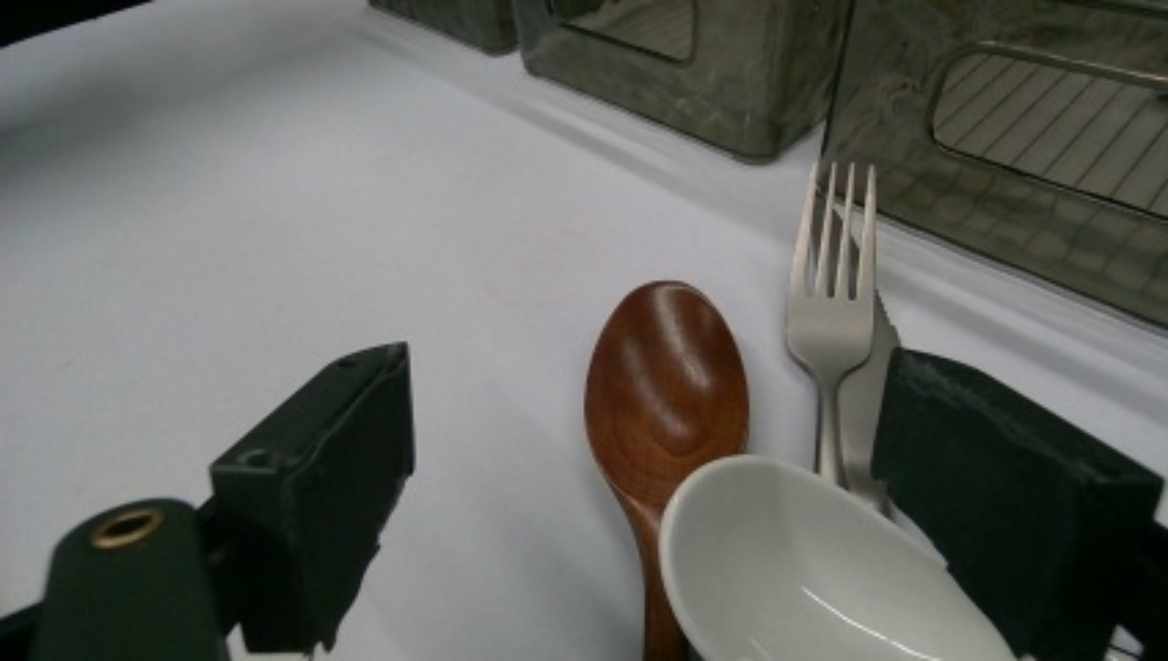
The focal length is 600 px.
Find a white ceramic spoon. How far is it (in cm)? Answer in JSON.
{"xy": [800, 582], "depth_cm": 11.1}
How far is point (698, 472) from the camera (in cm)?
11.1
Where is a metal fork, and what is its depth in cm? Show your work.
Location: (830, 301)
Edges: (786, 320), (871, 328)
Apparent span = sqrt((871 - 786)**2 + (328 - 320)**2) = 85 px
True span ~ 2.3 cm
Depth = focal length * true span / apparent span = 600 * 2.3 / 85 = 16.2 cm
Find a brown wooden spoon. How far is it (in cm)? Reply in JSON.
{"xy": [668, 403], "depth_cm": 14.7}
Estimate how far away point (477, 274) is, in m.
0.206
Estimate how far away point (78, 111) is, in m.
0.337
